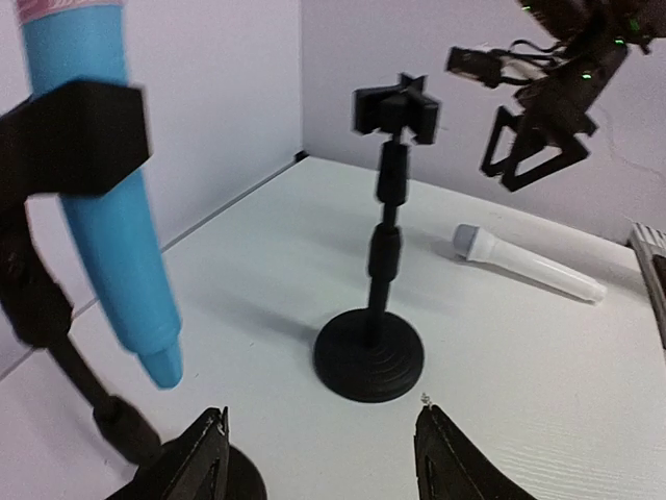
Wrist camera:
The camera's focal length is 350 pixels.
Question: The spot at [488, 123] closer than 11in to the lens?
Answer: no

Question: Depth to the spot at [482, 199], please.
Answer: 24.2in

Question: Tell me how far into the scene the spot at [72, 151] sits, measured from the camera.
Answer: 3.2in

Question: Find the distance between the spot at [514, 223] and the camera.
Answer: 21.7in

